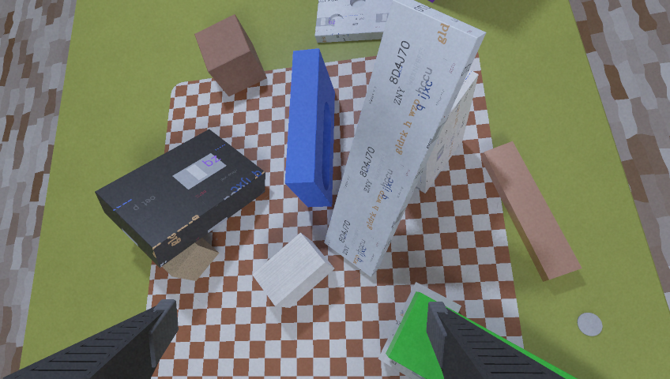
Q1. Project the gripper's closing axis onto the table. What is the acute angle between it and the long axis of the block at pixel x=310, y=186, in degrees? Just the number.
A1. 89

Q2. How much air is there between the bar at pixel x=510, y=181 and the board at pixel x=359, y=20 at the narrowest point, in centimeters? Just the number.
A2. 19.3

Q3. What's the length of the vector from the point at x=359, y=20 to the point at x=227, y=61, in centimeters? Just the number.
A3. 17.3

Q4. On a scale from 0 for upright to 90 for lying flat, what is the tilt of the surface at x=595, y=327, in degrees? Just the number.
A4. 90

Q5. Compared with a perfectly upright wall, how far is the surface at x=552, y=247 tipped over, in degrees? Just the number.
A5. 90

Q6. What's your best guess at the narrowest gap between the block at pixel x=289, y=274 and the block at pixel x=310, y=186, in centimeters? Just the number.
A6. 4.0

